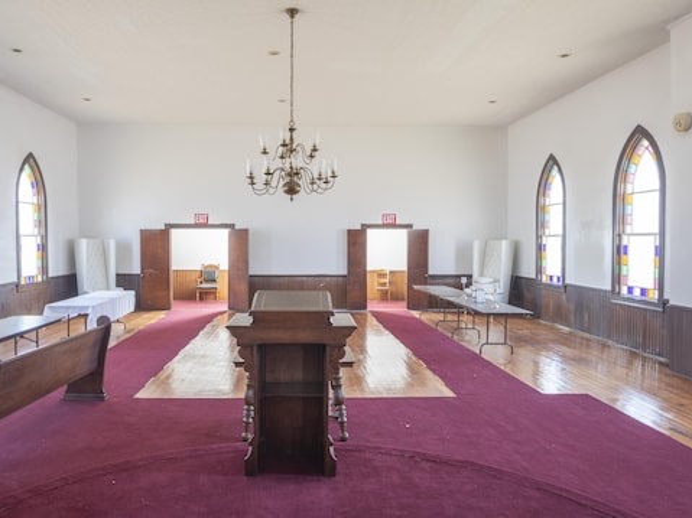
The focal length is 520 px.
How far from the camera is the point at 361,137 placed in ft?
34.3

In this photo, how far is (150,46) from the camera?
228 inches

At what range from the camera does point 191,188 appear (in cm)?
1010

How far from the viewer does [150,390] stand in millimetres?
4748

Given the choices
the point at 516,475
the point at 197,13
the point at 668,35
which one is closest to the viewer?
the point at 516,475

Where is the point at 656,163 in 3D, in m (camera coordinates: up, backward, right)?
(1.16, -6.65, 3.76)

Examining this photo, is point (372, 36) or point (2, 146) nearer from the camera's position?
point (372, 36)

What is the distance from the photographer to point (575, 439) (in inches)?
150

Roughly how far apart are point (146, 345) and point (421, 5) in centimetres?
526

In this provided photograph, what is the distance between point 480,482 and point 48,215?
8474mm

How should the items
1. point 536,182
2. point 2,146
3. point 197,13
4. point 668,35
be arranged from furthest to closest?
point 536,182, point 2,146, point 668,35, point 197,13

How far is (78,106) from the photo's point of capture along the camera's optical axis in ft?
27.7

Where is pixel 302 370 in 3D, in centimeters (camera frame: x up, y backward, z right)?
(-69, -317, -27)

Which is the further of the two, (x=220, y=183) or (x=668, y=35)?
(x=220, y=183)

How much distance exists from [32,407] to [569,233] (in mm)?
7696

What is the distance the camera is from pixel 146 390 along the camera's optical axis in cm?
474

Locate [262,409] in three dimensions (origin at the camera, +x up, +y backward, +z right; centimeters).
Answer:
(-91, -309, -51)

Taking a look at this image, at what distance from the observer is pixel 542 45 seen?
620 cm

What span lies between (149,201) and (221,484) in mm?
8171

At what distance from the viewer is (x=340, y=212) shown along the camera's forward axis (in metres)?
10.5

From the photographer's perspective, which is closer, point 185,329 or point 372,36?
point 372,36

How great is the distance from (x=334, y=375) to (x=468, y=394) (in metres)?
1.93

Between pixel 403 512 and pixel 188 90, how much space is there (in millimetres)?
6789
